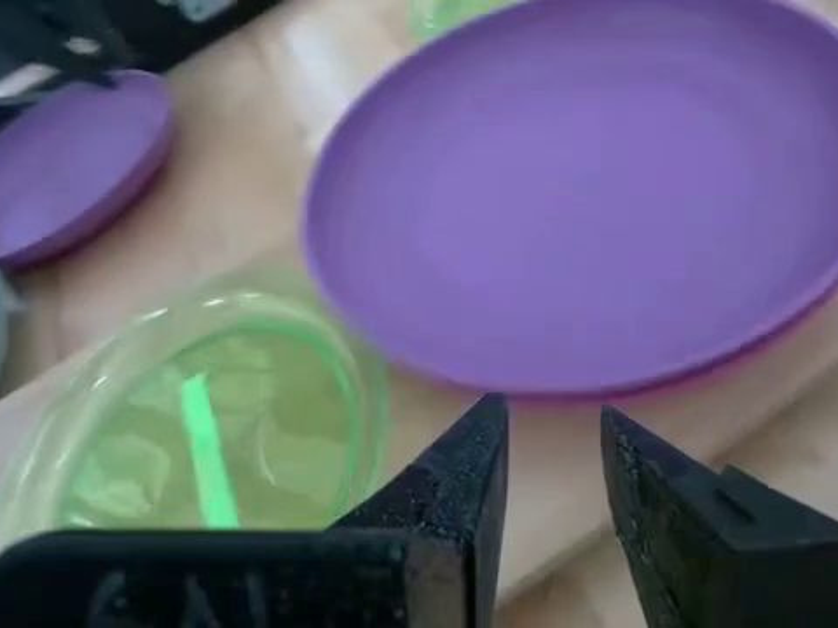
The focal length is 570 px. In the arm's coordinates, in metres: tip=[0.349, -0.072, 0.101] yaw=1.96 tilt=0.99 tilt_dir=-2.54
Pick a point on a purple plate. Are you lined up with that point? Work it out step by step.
Purple plate: pixel (603, 184)
Spot straight below the gripper: (597, 505)
Gap right in the image ≈ 0.016 m
Gap up in the image ≈ 0.115 m
Image right, in the arm's axes = (cos(yaw), sin(yaw)) = (cos(1.96), sin(1.96)) = (-0.379, 0.925)
Image up, in the arm's axes = (-sin(yaw), cos(yaw)) = (-0.925, -0.379)
Move = gap right × image right + gap up × image up = 0.016 × (-0.379, 0.925) + 0.115 × (-0.925, -0.379) = (-0.112, -0.029) m
Target = tip + move = (0.349, -0.072) + (-0.112, -0.029) = (0.237, -0.101) m
Length of the move = √((-0.112)² + (-0.029)²) = 0.116 m
Lined up (within 0.02 m)? 0.116 ≥ 0.02, so no
